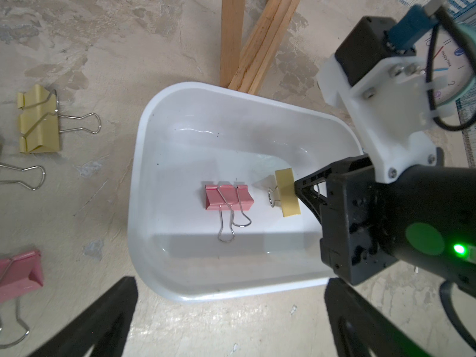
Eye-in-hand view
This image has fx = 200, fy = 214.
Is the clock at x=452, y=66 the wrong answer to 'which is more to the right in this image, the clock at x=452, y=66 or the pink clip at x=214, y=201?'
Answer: No.
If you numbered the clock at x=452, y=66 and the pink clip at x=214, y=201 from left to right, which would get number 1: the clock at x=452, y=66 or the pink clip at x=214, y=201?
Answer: The pink clip.
